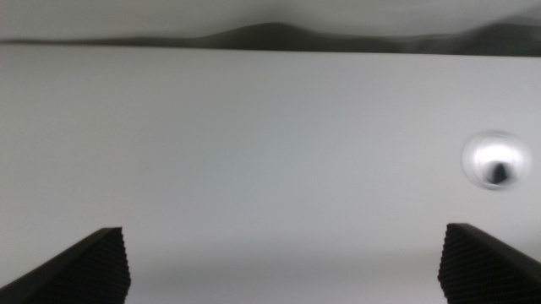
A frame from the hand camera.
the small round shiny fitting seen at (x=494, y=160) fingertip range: 13 inches
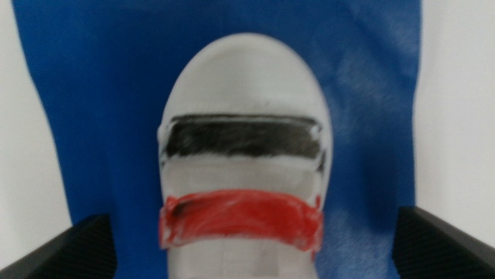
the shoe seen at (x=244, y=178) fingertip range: 1 inch
